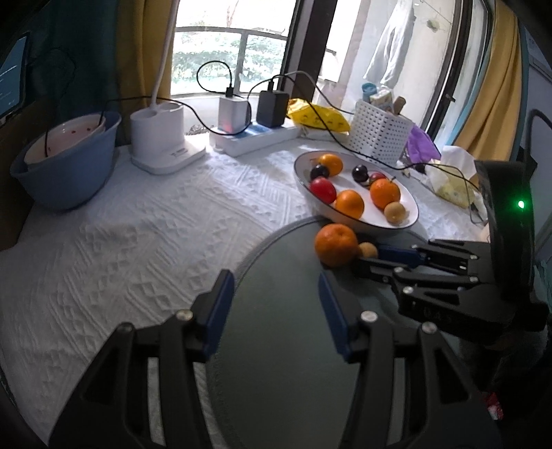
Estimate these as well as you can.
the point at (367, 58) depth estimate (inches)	59
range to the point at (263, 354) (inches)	5
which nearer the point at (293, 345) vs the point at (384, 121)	point at (293, 345)
